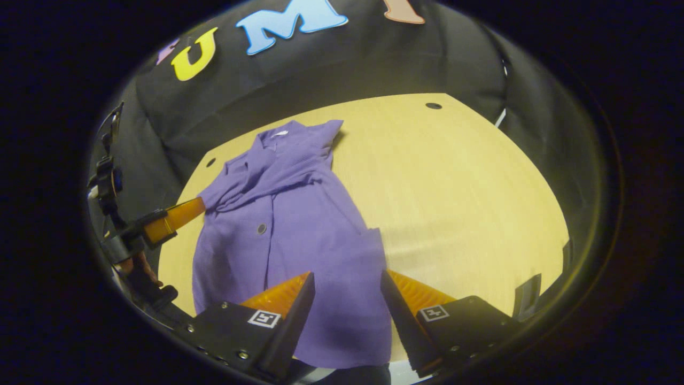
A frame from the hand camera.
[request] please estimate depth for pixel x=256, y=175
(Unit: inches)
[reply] 13.2 in
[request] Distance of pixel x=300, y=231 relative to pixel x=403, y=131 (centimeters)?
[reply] 35.7 cm
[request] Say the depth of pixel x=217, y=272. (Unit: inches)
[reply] 8.5 in
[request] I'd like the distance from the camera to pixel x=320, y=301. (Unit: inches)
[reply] 7.0 in
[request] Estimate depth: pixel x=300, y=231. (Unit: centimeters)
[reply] 25.5 cm
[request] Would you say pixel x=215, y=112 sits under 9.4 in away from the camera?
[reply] no
